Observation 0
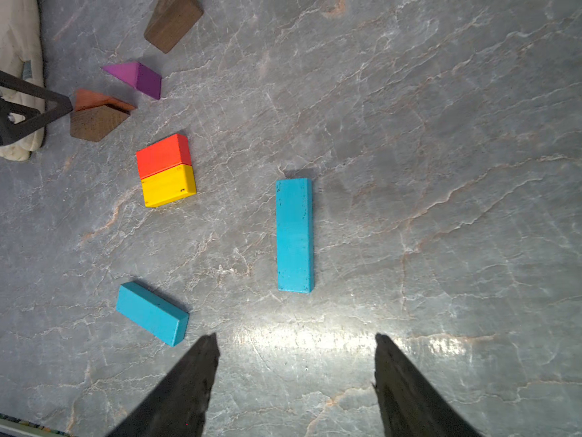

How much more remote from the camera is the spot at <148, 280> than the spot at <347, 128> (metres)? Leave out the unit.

0.072

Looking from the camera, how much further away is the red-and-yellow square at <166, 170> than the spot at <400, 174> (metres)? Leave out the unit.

0.056

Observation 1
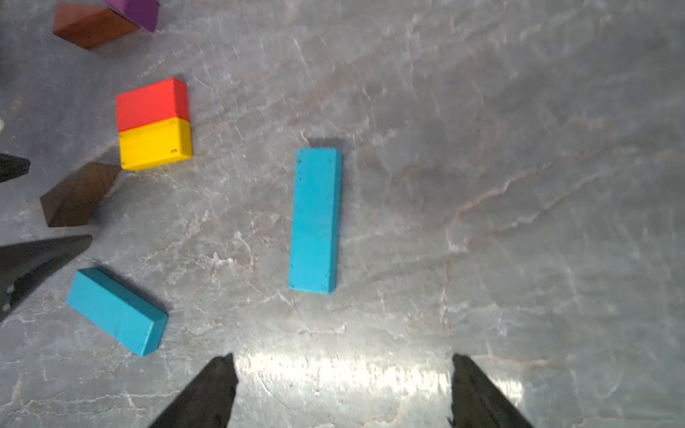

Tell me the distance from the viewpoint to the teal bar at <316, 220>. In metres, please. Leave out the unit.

0.213

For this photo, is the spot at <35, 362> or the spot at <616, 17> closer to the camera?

spot at <616, 17>

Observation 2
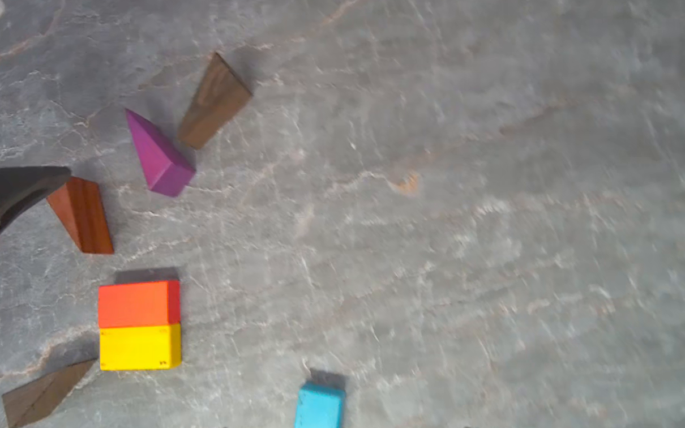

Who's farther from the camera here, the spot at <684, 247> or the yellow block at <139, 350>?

yellow block at <139, 350>

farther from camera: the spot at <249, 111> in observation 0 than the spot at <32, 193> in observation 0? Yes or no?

No

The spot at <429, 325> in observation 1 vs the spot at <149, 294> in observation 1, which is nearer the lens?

spot at <429, 325> in observation 1

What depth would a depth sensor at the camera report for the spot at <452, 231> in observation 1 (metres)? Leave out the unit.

0.206

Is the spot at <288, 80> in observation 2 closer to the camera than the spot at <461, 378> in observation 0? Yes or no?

No

